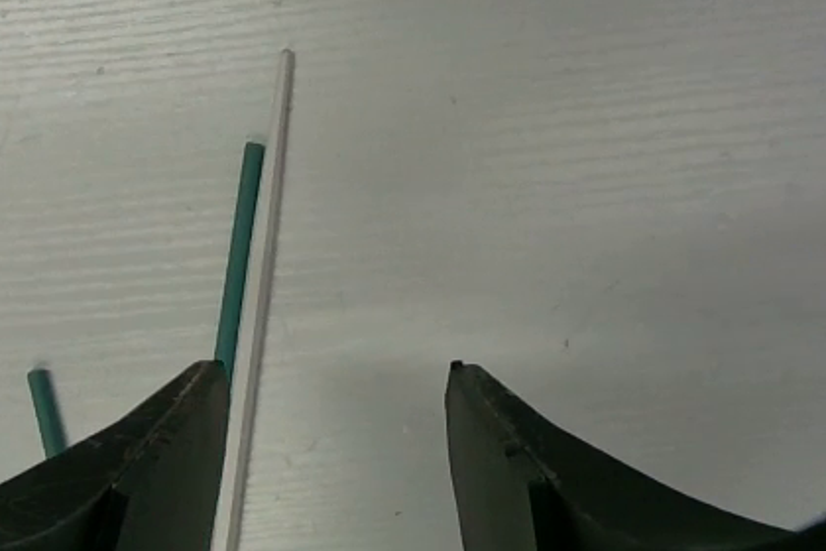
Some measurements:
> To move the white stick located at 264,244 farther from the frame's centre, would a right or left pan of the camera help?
right
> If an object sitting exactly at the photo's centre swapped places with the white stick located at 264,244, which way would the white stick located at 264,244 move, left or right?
right
